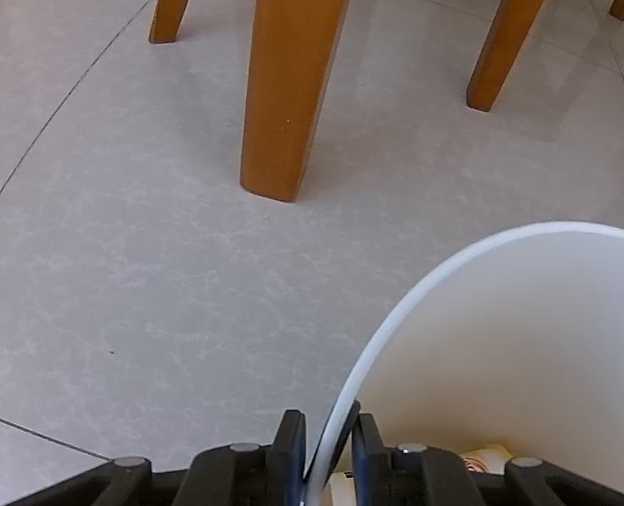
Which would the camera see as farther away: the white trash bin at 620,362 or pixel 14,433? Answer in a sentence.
Comparing pixel 14,433 and the white trash bin at 620,362, the more distant object is pixel 14,433.
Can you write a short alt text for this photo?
A black gripper grasps the rim of a white container on a grey tiled floor, near some wooden furniture legs.
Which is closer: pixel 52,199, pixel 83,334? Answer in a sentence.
From the camera's viewpoint, the closer of pixel 52,199 and pixel 83,334 is pixel 83,334.
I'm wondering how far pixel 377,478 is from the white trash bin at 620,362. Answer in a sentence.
The actual distance between the white trash bin at 620,362 and pixel 377,478 is close to 0.141 m.
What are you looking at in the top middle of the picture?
A wooden furniture leg
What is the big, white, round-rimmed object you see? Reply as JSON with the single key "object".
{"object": "bin"}
